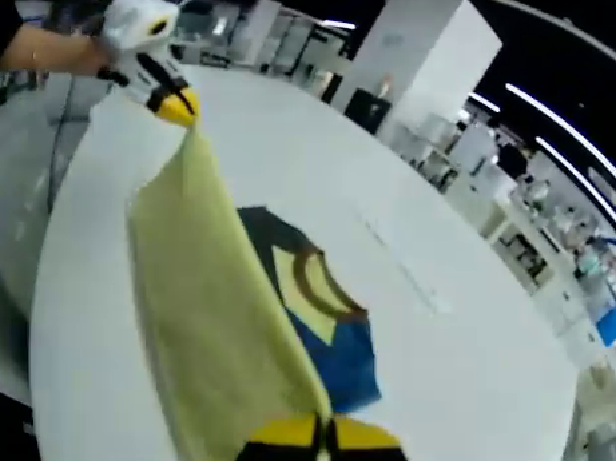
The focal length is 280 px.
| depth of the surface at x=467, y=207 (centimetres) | 215.8 |
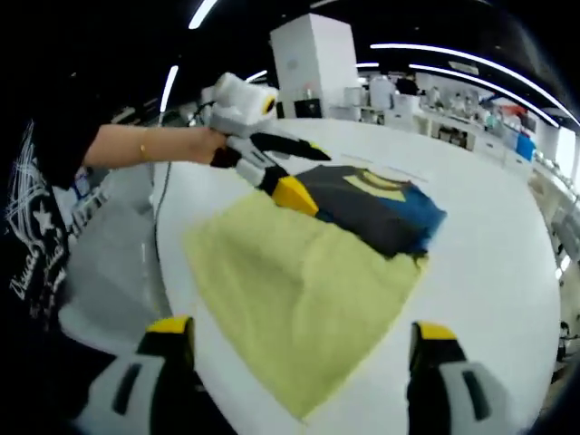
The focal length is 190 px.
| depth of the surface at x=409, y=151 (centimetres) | 55.6 |
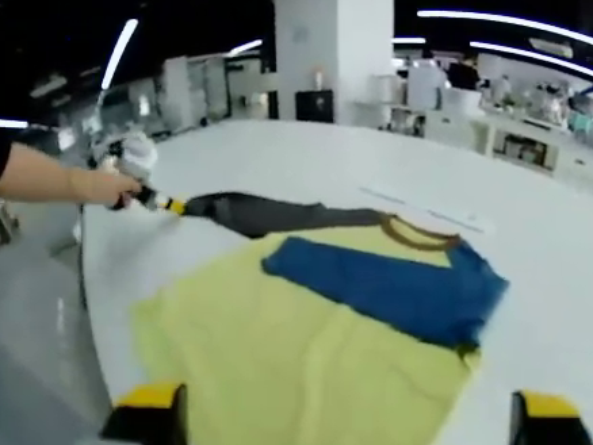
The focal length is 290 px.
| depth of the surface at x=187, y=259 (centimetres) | 43.8 |
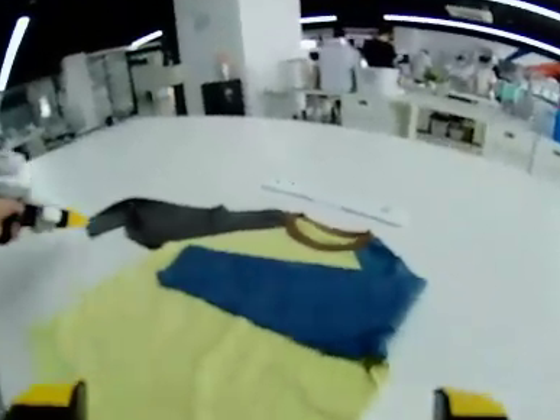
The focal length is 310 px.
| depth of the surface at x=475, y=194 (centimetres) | 58.6 |
